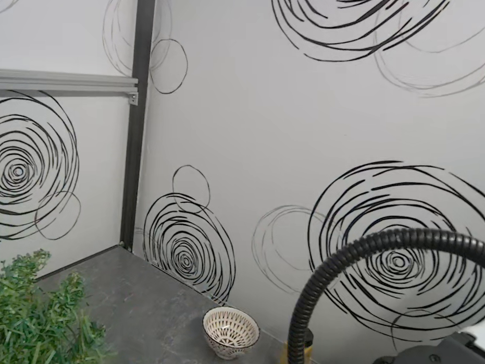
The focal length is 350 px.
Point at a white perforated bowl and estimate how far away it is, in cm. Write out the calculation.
Position in the image: (229, 327)
Endpoints: (209, 311), (247, 349)
Apparent size = sqrt((247 - 209)**2 + (349 - 311)**2) = 54 px
Physical size ~ 10.4 cm
Distance from the camera = focal length * physical size / apparent size = 350 * 10.4 / 54 = 67.4 cm
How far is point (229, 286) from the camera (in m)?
0.894
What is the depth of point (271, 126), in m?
0.729
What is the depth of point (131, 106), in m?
0.910
